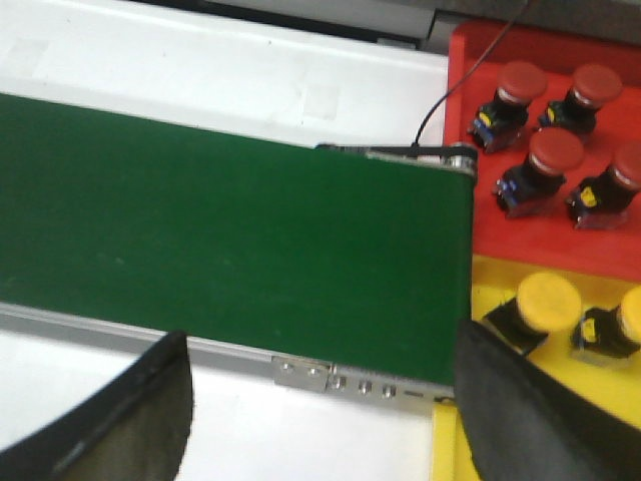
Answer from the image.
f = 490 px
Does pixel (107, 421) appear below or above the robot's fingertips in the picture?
below
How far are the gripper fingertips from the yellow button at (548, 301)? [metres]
roughly 0.215 m
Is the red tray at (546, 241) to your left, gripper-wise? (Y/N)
N
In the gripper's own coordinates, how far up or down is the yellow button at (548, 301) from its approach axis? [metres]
0.069 m down
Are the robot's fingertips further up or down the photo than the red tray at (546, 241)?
down
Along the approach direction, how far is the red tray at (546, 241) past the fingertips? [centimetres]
roughly 26.1 cm
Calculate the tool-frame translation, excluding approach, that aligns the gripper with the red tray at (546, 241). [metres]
0.180 m right; 0.074 m down
